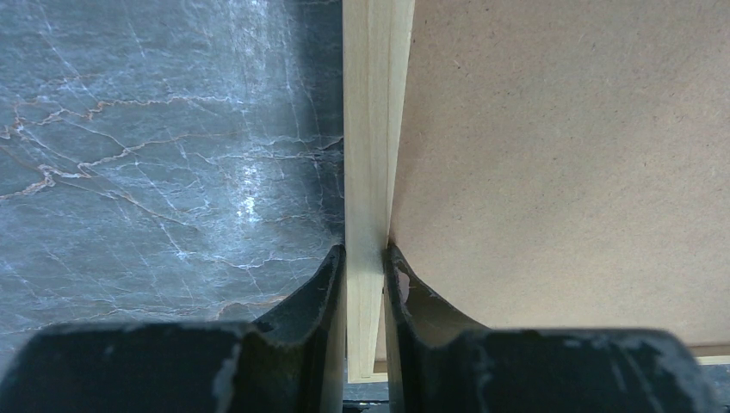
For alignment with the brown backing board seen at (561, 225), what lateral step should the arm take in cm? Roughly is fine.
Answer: My estimate is 8 centimetres to the right.
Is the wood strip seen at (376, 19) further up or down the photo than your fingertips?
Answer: The wood strip seen at (376, 19) is further up in the photo.
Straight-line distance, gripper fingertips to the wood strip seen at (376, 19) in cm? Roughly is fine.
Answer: 9 centimetres, roughly.
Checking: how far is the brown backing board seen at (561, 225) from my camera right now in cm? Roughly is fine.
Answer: About 15 centimetres from the camera.
